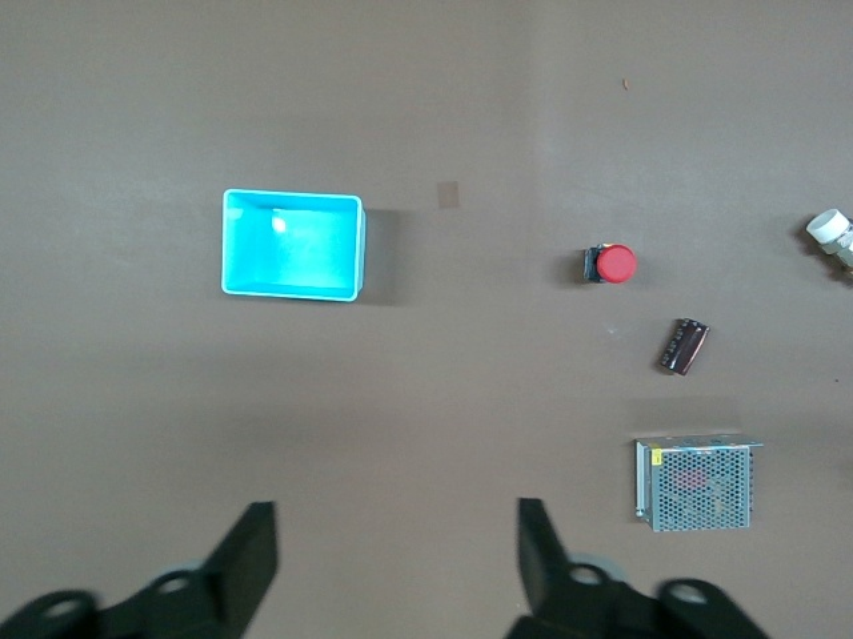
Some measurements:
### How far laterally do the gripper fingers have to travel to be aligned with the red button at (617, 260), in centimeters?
right by 19.7

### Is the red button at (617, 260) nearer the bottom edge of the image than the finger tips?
no

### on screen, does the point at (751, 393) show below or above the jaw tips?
above

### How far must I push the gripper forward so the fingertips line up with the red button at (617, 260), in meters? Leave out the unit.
0.361

